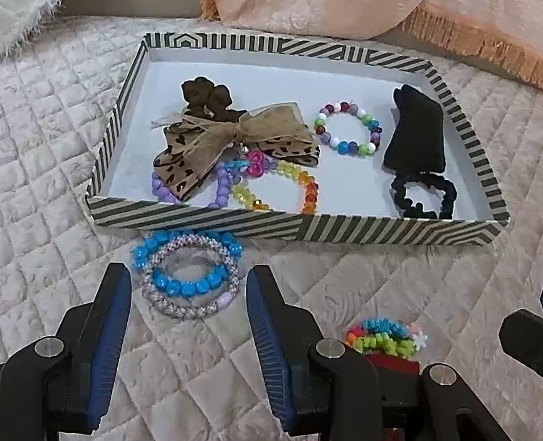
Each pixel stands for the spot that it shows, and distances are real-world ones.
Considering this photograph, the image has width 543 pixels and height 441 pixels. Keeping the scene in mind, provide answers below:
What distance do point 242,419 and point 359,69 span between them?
0.367m

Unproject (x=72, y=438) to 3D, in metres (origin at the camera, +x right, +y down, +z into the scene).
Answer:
(-0.105, 0.130, 0.176)

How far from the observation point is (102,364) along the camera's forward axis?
0.253 feet

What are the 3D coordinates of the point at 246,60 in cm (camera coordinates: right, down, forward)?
(-2.3, -17.2, 39.3)

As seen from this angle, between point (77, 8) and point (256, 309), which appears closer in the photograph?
point (256, 309)

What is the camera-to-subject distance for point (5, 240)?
23.9 cm

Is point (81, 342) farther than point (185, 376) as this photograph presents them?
No

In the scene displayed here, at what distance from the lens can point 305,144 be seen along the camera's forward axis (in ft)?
1.083

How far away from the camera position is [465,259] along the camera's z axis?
0.956 ft

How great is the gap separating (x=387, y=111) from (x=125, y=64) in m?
0.291

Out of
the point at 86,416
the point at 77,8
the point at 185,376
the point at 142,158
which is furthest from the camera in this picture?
the point at 77,8

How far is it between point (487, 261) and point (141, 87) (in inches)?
14.16

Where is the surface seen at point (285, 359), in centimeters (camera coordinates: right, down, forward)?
(0.4, 3.1, 8.3)

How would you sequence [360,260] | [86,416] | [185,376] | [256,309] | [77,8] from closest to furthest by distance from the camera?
[86,416]
[256,309]
[185,376]
[360,260]
[77,8]

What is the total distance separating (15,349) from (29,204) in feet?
0.405

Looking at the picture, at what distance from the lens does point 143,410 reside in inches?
7.58

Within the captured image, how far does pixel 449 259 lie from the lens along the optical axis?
0.948 feet

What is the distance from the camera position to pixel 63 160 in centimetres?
29.7

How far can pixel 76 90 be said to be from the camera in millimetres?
353

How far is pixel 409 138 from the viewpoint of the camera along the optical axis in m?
0.324

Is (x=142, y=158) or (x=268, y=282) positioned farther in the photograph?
(x=142, y=158)

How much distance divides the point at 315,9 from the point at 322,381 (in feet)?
1.557

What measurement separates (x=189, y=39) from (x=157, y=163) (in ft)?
0.580
